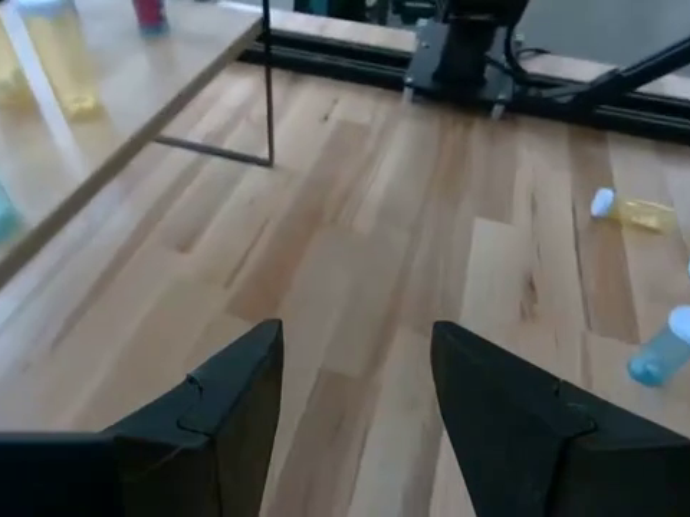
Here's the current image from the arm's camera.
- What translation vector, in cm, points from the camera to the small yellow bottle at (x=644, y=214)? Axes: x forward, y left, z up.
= 42.4, -29.5, 4.4
